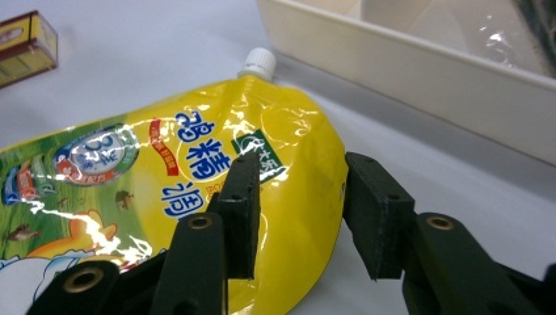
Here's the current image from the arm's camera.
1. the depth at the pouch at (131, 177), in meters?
Roughly 0.150 meters from the viewpoint.
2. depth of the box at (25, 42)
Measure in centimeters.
Estimated at 22.8 centimeters.
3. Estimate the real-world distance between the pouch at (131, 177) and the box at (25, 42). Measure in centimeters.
About 18.0 centimeters apart.
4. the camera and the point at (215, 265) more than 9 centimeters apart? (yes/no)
No
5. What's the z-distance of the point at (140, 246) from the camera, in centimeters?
Maybe 13.0 centimeters.
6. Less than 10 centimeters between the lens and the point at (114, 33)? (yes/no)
No
